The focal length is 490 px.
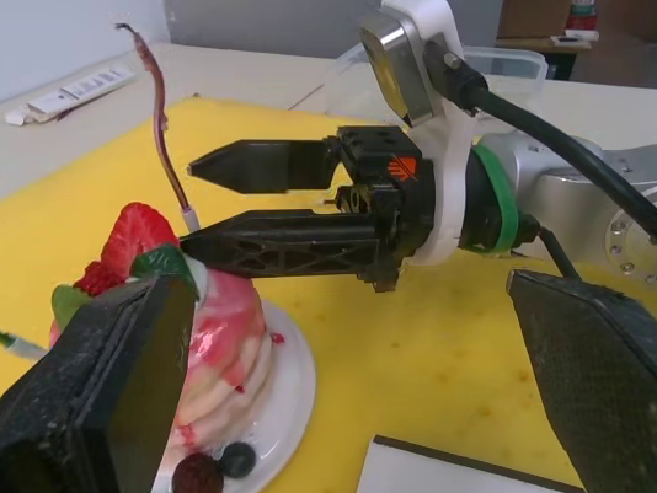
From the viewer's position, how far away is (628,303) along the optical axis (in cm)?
7.6

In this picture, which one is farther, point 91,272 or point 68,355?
point 91,272

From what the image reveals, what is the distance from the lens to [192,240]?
0.19m

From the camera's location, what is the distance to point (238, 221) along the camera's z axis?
190 millimetres

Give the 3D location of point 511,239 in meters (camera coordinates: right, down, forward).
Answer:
(0.079, -0.003, 0.211)

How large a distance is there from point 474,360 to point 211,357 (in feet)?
0.45

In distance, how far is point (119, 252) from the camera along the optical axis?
18.4 centimetres

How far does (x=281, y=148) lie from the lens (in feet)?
0.75

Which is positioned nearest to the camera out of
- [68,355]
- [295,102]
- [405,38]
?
[68,355]

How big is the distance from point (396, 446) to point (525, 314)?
135 mm

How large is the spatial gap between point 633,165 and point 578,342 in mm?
171

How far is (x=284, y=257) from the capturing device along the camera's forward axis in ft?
0.63

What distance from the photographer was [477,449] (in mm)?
216

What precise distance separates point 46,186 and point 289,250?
358mm

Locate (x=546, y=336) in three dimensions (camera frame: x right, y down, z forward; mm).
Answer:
(40, 17, 90)

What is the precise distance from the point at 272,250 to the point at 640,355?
139 mm

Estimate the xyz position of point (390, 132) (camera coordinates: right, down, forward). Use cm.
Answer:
(2.7, -4.9, 21.0)

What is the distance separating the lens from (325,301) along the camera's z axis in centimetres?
29.0

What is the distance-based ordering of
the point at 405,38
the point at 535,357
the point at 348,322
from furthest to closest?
the point at 348,322 → the point at 405,38 → the point at 535,357

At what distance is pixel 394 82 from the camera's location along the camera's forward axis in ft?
0.56

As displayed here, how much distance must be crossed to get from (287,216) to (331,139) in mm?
47

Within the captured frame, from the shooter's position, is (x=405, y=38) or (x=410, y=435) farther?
(x=410, y=435)

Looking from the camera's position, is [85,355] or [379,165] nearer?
[85,355]
